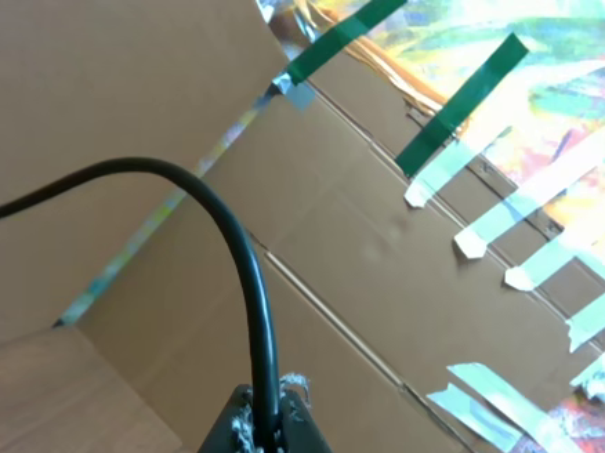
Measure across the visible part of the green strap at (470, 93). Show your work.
Actual size: about 31.7 cm
Edge pixels: (402, 168), (519, 42)
Apparent size = sqrt((519 - 402)^2 + (168 - 42)^2) = 172 px
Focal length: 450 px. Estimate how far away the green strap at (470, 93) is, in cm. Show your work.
Distance from the camera = focal length * actual size / apparent size = 450 * 31.7 / 172 = 82.9 cm
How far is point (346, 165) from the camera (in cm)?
91.3
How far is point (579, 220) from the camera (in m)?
0.835
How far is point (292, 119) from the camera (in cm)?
92.9
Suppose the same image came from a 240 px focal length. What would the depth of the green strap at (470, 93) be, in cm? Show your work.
Distance from the camera = focal length * actual size / apparent size = 240 * 31.7 / 172 = 44.2 cm
